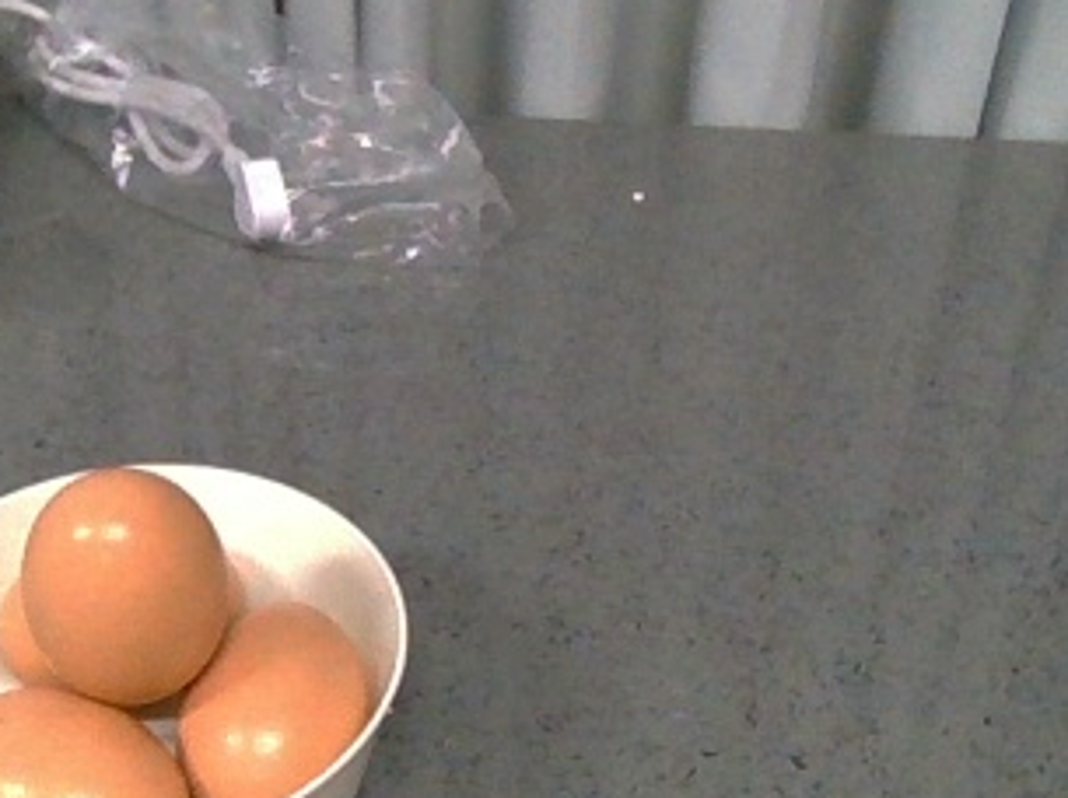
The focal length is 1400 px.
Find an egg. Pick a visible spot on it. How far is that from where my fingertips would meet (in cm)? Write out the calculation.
Where the fingertips would meet: pixel (507, 645), depth ≈ 10.0 cm
Egg: pixel (274, 708), depth ≈ 28.8 cm
Forward = object depth - fingertip depth = 28.8 - 10.0 = 18.8 cm
Right of the fingertips ≈ -3.3 cm
Down from the fingertips ≈ 5.6 cm
Distance = sqrt(forward^2 + right^2 + down^2) = sqrt(18.8^2 + (-3.3)^2 + 5.6^2) = 19.9 cm
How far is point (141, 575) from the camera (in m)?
0.279
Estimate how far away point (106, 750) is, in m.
0.280
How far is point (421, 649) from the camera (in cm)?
36.4
